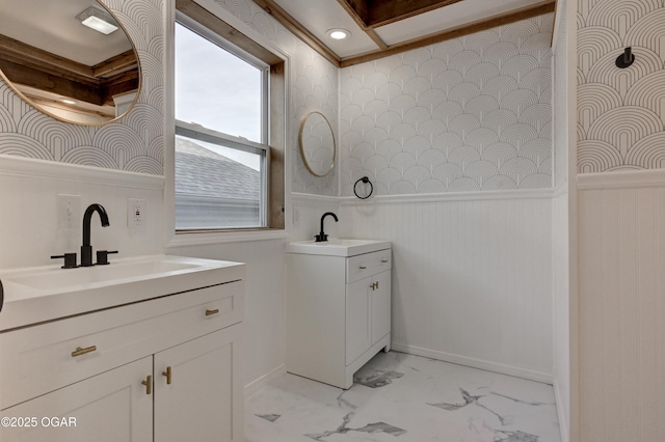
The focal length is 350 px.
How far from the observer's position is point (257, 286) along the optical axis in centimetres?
217

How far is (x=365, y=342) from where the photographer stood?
238 centimetres

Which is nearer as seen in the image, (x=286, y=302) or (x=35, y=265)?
(x=35, y=265)

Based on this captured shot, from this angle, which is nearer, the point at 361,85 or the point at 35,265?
the point at 35,265

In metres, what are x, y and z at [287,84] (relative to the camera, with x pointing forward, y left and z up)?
(2.43, 0.31, 0.94)

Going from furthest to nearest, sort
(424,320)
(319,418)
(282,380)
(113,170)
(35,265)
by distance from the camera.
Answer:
(424,320), (282,380), (319,418), (113,170), (35,265)

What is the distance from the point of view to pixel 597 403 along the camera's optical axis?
1.41 meters

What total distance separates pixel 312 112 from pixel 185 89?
997 mm

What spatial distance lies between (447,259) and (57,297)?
2.33 meters

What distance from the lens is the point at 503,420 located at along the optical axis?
1842 mm

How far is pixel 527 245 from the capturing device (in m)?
2.36

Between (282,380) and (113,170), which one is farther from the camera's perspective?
(282,380)

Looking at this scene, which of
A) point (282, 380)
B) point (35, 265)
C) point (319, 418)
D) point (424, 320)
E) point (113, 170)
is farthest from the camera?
point (424, 320)

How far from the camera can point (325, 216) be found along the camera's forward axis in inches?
109

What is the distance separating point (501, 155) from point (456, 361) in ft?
4.96

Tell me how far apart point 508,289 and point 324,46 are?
7.52 ft

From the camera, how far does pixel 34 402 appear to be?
33.0 inches

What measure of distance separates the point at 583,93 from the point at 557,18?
0.78 meters

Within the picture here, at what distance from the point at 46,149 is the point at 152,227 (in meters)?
0.49

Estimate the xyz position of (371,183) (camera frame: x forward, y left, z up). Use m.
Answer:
(2.92, -0.32, 0.31)

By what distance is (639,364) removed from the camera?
1.35m

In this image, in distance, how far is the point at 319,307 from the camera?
2.26 meters

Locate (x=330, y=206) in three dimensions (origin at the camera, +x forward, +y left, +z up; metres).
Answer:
(2.95, 0.01, 0.12)
